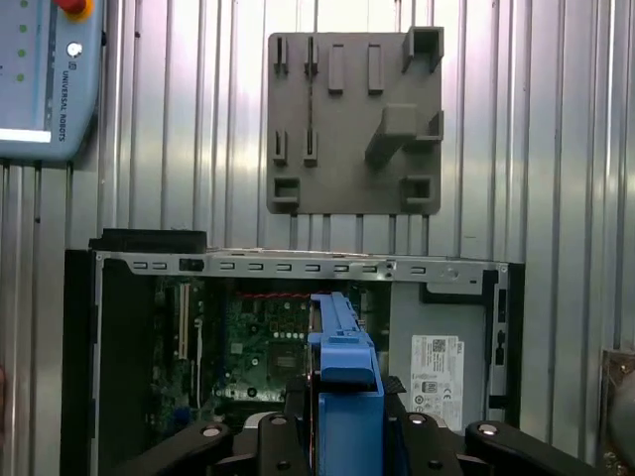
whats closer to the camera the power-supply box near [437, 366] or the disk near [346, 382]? disk
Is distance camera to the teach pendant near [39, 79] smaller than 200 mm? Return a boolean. False
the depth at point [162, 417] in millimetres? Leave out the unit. 460
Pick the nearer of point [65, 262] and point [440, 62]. point [65, 262]
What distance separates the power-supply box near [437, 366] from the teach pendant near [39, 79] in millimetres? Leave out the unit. 522
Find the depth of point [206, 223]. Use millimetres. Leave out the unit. 482
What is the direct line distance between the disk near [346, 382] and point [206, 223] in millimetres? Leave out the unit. 386
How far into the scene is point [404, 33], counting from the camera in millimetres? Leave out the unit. 469
